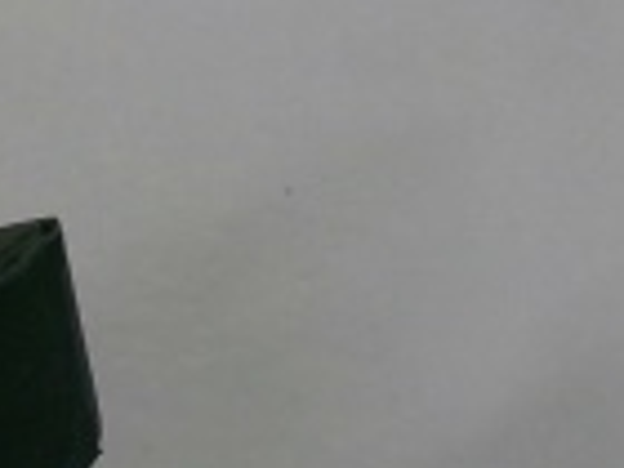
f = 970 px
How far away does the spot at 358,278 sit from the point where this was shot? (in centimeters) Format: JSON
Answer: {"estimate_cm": 19.3}
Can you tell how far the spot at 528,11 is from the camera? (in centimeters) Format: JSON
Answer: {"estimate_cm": 23.8}
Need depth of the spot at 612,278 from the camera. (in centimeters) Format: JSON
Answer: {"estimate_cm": 19.1}
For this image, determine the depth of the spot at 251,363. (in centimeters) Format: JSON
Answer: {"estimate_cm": 18.3}
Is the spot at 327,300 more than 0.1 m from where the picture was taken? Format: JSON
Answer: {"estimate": true}
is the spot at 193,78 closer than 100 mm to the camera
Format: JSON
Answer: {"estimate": false}
